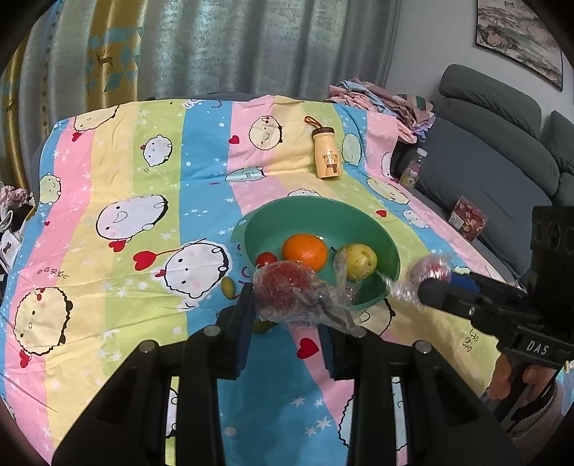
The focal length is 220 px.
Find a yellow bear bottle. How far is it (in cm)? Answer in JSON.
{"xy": [325, 154], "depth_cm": 54.8}
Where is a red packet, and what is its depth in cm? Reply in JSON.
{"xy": [466, 219], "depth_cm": 52.5}
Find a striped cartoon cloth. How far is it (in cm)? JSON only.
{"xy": [144, 179], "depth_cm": 43.7}
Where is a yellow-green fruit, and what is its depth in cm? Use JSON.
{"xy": [359, 262], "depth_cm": 28.9}
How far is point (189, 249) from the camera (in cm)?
32.4
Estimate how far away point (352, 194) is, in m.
0.54
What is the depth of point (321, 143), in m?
0.55
